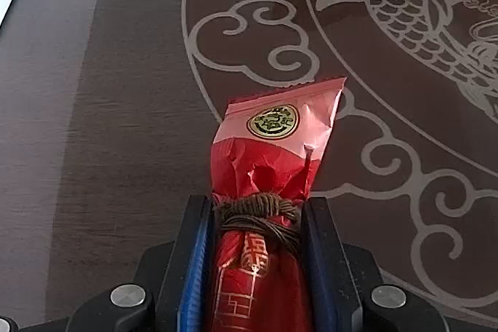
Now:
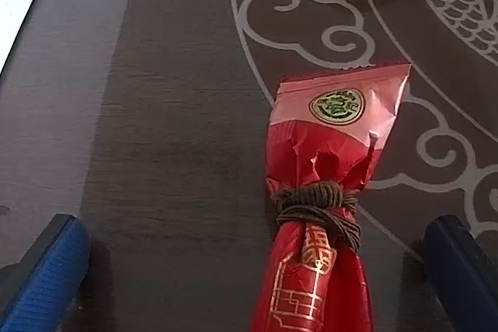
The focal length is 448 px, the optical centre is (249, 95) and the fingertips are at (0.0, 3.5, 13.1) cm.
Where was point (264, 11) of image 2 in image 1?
[213, 35]
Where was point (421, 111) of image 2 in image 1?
[365, 123]
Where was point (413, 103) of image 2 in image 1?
[356, 115]
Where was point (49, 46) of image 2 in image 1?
[13, 78]
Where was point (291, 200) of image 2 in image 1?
[231, 211]
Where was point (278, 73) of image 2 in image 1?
[227, 94]
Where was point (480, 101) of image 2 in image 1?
[426, 109]
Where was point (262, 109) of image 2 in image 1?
[211, 129]
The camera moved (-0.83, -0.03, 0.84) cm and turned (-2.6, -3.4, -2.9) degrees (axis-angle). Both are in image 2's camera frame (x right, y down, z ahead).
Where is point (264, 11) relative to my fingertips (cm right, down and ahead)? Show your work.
In image 1: (213, 35)
Lens distortion: small
Without the rotation = (213, 35) rotated by (2.6, 3.4, 2.9) degrees = (243, 13)
Parallax in x = 243 - 264 = -21 px
Pixels from centre = 243 - 249 = -6 px
Depth = (focal length × move right - pixels from centre × move ahead) / parallax = (448 × (-0.83) - (-6) × 0.84) / (-21) = (-371.84 - (-5.04)) / (-21) = -366.8 / (-21) = 17.5 cm
Right of the camera = (x - centre x) × depth / focal length = (264 - 249) × 17.5 / 448 = 0.6 cm
Down from the camera = (y - centre y) × depth / focal length = (11 - 95) × 17.5 / 448 = -3.3 cm
From the fingertips = (right, down, depth) - fingertips = (0.6, -3.3, 17.5) - (0.0, 3.5, 13.1) = (0.6, -6.8, 4.4) cm
Would closing now pinch that exact spot? no
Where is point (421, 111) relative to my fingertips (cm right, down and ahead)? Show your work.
In image 1: (365, 123)
Lens distortion: too large to triangulate
Estimated depth ≈ 14.0 cm
Right of the camera ≈ 5.7 cm
Down from the camera ≈ 0.5 cm
From the fingertips = (right, down, depth) - fingertips = (5.7, 0.5, 14.0) - (0.0, 3.5, 13.1) = (5.7, -3.0, 0.9) cm
Would closing now pinch that exact spot? no
